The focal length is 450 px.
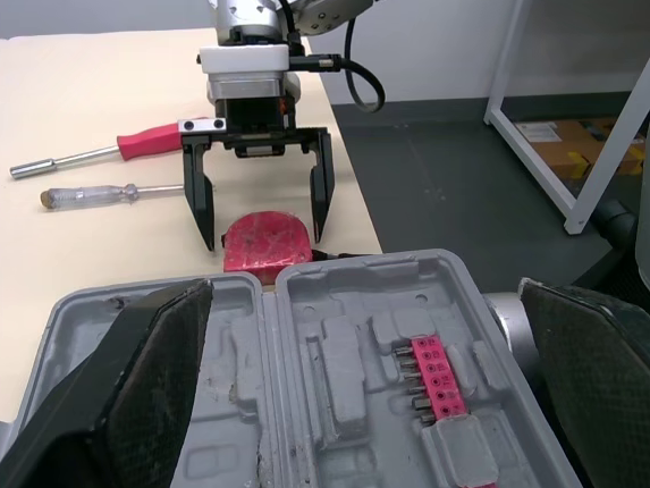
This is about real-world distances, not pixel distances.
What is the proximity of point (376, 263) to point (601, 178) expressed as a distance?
1.16 meters

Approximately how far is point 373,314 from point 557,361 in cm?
17.6

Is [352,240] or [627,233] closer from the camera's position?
[352,240]

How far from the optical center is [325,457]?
20.6cm

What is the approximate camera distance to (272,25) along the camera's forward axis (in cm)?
27.8

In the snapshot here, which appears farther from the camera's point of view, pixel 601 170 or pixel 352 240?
pixel 601 170

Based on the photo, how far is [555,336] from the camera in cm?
8.7

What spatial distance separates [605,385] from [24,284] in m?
0.33

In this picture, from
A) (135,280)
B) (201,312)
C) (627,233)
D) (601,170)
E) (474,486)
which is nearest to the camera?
(201,312)

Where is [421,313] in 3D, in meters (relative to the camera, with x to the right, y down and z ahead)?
(0.056, 0.041, 0.259)

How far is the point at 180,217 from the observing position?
342 millimetres

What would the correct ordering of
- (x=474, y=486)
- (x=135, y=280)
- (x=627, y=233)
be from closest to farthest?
(x=474, y=486)
(x=135, y=280)
(x=627, y=233)

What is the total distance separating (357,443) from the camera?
8.35 inches

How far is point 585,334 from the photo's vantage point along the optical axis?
7.7cm

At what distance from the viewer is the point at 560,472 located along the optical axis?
0.19 meters

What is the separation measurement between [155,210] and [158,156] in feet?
0.25

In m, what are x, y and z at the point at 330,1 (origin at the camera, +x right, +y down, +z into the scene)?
(0.004, -0.163, 0.301)

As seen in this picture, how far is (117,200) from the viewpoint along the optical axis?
1.160ft

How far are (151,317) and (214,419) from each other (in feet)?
0.55

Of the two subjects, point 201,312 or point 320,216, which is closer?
point 201,312

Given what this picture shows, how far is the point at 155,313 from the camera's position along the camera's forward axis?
0.241 ft

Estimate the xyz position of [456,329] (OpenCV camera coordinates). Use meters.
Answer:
(0.076, 0.049, 0.256)

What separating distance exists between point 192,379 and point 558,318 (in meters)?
0.07
